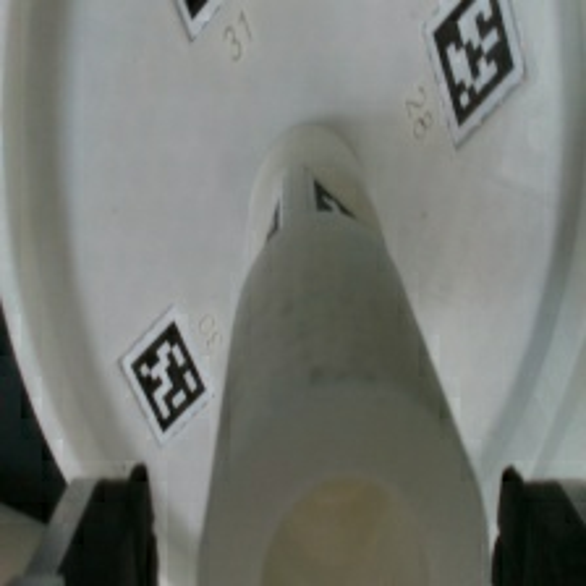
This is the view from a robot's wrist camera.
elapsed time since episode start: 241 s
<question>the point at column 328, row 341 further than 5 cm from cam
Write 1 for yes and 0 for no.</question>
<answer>1</answer>
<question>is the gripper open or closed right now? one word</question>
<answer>Open</answer>
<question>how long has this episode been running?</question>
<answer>241 s</answer>
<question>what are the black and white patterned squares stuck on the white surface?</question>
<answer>fiducial marker tags</answer>
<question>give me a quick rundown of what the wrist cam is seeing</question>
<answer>A pale, tapered post or tube points toward the camera from a white round surface with a raised rim. Black-and-white square markers are stuck on the surface, with numbers such as 28, 30 and 31 written next to them. Dark gripper fingertips show at the lower left and lower right.</answer>
